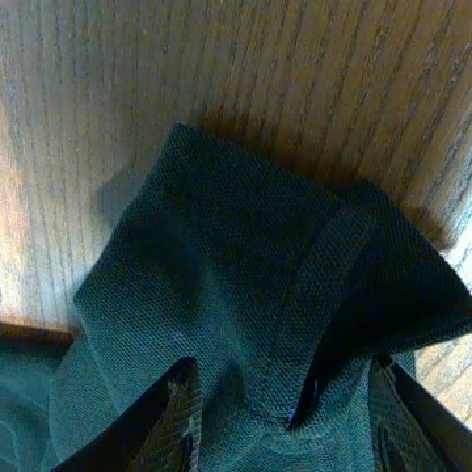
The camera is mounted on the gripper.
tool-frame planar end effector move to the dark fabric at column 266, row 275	left by 0.003 metres; up by 0.023 metres
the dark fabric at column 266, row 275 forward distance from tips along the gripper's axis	0.010 metres
